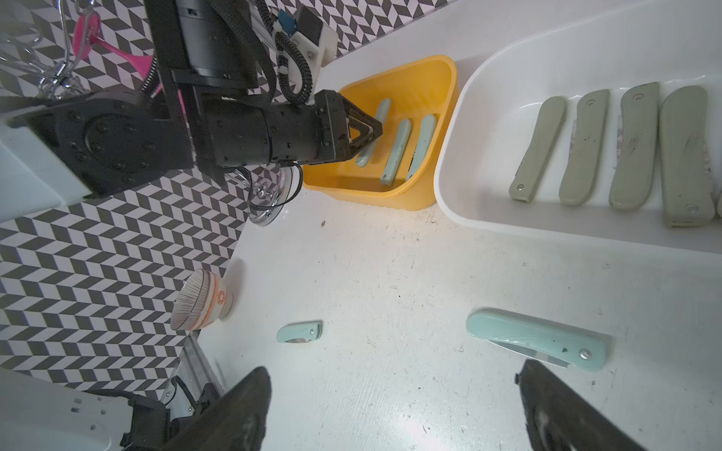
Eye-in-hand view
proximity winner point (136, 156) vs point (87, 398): Point (136, 156).
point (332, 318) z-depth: 0.355 m.
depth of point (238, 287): 0.546 m.
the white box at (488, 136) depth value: 0.290 m.
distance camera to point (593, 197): 0.221 m.
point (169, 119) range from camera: 0.208 m.
